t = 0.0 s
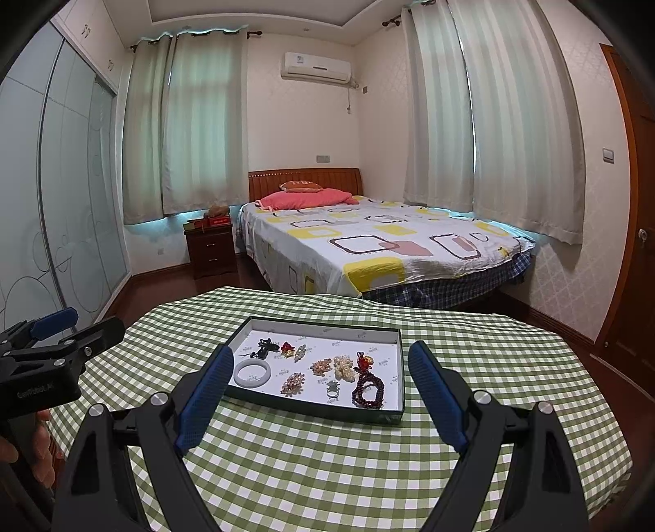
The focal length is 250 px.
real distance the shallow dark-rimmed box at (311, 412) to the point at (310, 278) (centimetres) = 62.6
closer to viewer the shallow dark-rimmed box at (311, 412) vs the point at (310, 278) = shallow dark-rimmed box at (311, 412)
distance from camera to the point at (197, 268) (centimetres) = 217.5
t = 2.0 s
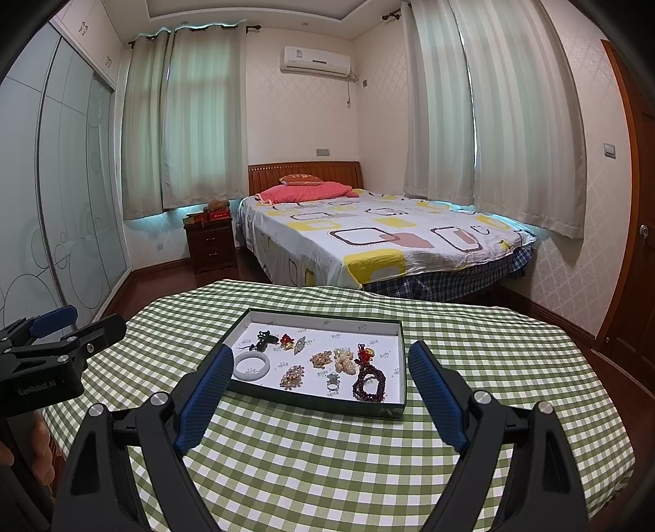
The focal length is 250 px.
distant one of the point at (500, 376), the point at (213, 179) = point at (213, 179)
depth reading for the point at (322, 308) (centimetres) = 59.5
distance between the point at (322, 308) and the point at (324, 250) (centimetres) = 26.5
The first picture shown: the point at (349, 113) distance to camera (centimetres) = 260.6
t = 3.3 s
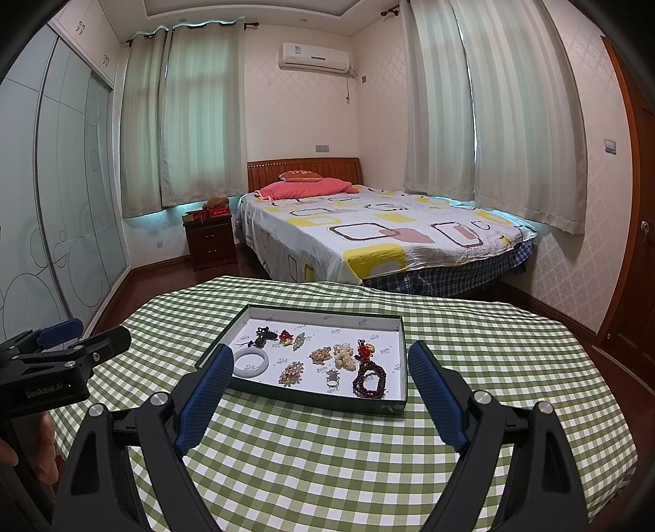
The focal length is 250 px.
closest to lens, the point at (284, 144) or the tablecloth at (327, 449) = tablecloth at (327, 449)
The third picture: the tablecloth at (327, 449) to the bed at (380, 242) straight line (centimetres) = 66.6
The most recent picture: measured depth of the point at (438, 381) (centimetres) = 8.4
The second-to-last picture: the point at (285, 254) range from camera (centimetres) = 114.9
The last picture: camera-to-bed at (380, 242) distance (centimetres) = 80.4
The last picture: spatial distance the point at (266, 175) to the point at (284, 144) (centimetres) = 42.4
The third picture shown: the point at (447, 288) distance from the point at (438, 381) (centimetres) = 95.8
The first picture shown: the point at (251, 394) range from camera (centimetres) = 34.7
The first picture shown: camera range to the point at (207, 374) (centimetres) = 9.2
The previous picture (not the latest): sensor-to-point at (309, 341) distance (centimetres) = 48.5
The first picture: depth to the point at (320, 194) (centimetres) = 233.8
